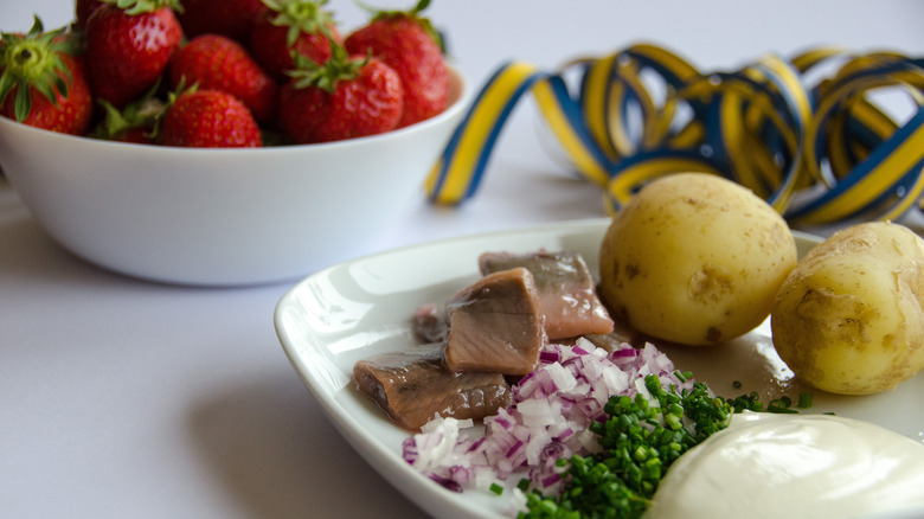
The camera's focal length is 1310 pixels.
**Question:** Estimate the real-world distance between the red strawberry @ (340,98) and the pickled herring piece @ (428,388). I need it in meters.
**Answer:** Approximately 0.105 m

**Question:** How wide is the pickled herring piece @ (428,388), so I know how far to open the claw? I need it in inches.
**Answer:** Approximately 0.8 in

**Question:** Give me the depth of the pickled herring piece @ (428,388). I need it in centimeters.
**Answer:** Approximately 32.3 cm

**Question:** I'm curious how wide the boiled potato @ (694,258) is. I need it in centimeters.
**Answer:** Approximately 4.7 cm

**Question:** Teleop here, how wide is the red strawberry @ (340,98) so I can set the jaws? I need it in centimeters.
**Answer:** Approximately 3.7 cm

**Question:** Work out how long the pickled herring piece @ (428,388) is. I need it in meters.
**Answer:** Approximately 0.040 m

